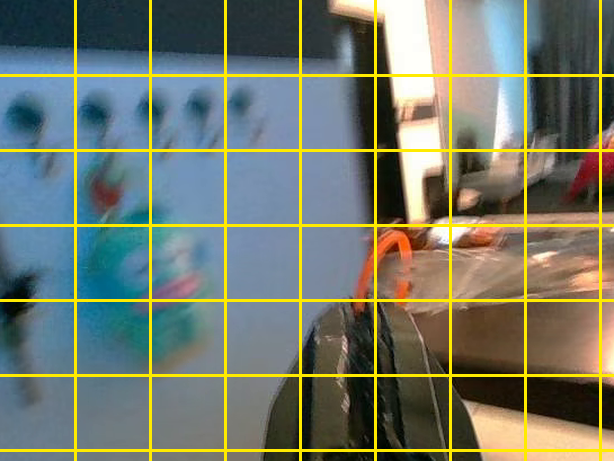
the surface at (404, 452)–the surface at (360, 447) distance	0.6 centimetres
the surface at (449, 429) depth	7.2 centimetres
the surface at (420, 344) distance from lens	8.8 centimetres
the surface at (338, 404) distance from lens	7.6 centimetres
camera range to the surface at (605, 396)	46.5 centimetres
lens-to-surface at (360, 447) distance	7.0 centimetres
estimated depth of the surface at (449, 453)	6.8 centimetres
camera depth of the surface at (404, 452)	6.8 centimetres
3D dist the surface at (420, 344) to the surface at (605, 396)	48.6 centimetres
